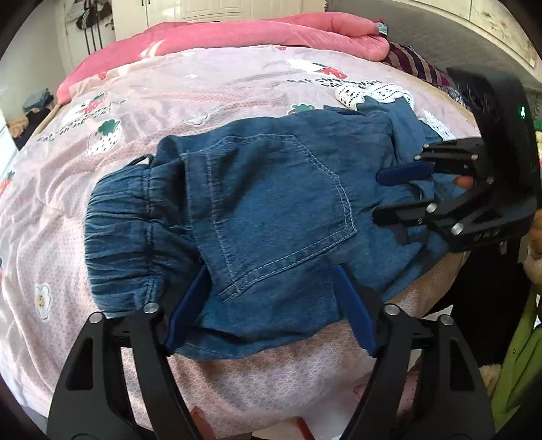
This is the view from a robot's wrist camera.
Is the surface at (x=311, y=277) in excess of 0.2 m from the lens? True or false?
false
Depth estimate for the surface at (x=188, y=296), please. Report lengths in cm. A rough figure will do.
8 cm
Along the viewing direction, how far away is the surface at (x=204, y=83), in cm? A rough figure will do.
32 cm
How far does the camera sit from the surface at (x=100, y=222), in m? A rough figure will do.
0.09 m
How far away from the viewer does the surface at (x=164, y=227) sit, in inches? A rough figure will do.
4 in
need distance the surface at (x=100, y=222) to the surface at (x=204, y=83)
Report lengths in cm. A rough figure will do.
34 cm
